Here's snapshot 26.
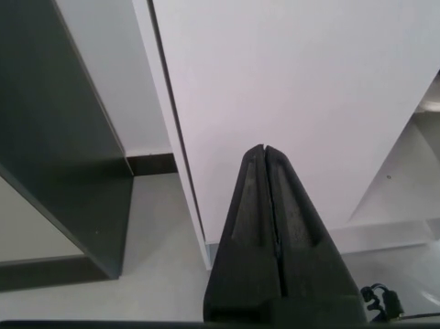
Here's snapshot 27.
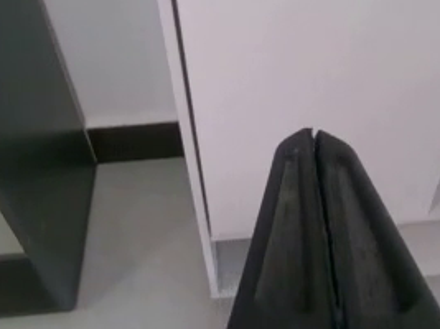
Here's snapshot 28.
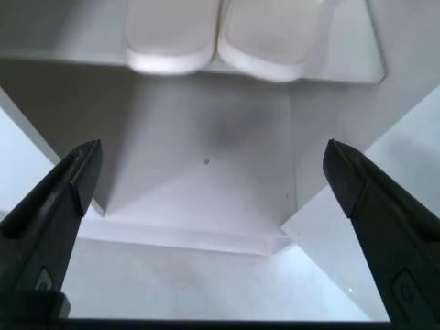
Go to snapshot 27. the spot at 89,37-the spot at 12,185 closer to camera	spot at 12,185
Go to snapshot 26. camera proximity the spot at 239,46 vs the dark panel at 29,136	spot at 239,46
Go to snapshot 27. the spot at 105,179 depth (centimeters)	80.0
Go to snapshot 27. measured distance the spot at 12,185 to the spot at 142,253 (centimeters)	23.3
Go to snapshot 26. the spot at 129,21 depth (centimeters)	46.4
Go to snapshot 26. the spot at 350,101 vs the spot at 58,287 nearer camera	spot at 350,101
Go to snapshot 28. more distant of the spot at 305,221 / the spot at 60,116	spot at 60,116
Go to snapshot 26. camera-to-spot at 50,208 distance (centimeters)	38.5
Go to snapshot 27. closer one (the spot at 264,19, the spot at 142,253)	spot at 264,19
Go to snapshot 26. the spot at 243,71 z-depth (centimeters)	24.4
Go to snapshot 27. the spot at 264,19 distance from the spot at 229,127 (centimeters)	10.5
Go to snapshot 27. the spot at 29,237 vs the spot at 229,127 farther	spot at 29,237
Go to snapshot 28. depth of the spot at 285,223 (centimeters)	40.4
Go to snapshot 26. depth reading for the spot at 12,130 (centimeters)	33.0
